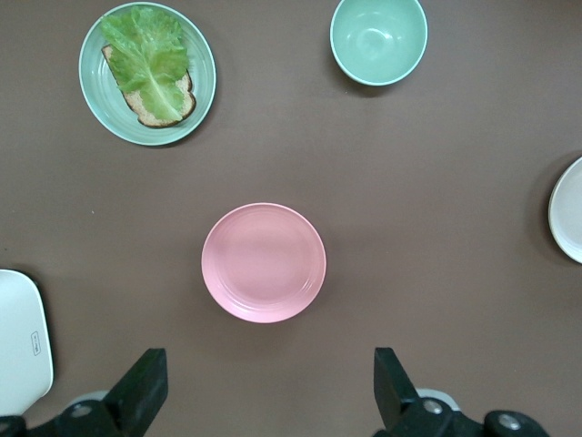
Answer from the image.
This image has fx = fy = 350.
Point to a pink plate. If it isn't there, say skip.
(264, 260)

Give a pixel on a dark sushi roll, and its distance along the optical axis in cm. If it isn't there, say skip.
skip

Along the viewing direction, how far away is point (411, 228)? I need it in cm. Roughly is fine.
58 cm

